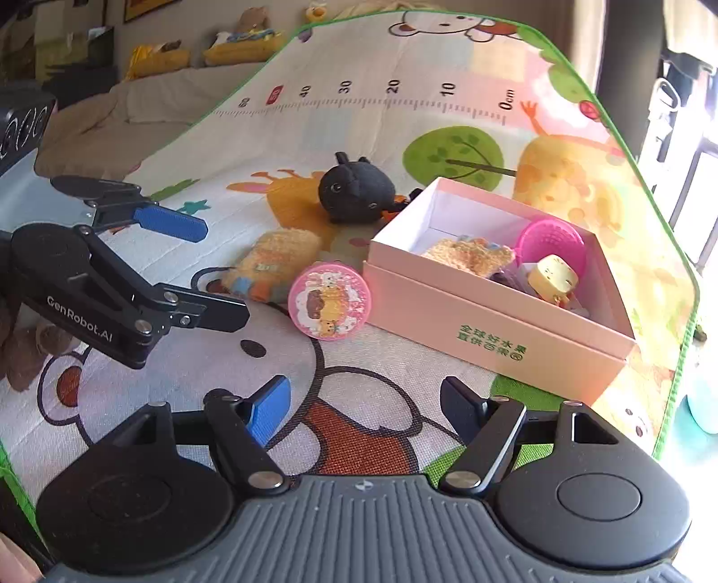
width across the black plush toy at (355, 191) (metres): 0.078
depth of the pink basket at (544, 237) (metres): 0.316
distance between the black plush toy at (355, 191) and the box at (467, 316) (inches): 7.8
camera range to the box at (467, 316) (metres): 0.211
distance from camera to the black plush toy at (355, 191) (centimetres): 34.1
